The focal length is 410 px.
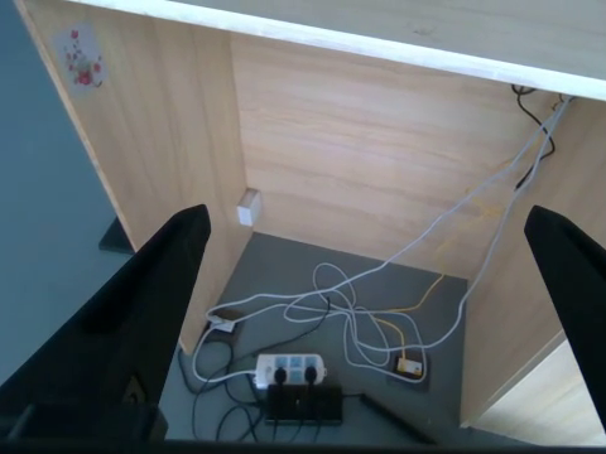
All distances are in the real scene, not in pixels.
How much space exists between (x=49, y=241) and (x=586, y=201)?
4.853 ft

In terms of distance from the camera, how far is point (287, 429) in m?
1.061

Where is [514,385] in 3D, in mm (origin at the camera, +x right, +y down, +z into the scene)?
(422, 316, 804)

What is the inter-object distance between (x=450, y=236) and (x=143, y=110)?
0.871 m

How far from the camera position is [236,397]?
111.7 centimetres

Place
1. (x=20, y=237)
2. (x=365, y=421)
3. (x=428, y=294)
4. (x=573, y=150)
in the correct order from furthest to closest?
(x=20, y=237)
(x=428, y=294)
(x=365, y=421)
(x=573, y=150)

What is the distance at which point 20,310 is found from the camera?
1.273 meters

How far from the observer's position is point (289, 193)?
126.5 cm

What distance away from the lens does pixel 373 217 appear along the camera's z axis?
4.086 feet

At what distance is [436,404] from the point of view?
110.4 cm

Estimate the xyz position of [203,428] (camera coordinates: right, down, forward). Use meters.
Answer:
(-0.243, 0.503, 1.072)

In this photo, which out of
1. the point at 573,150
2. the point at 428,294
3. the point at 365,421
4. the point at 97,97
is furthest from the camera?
the point at 428,294

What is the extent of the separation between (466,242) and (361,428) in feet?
1.941

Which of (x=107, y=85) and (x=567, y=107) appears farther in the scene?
(x=567, y=107)

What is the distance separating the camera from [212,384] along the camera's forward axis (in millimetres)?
1139

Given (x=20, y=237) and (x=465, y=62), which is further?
(x=20, y=237)

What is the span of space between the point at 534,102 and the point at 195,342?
103.4 centimetres

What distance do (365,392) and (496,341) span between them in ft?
1.251

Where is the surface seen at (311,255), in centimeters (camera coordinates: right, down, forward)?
(3.1, 9.5, 138.7)

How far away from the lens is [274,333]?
4.060 feet

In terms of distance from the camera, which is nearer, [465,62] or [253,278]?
[465,62]

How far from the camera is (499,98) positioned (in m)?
0.876

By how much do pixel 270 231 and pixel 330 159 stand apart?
39.1 cm
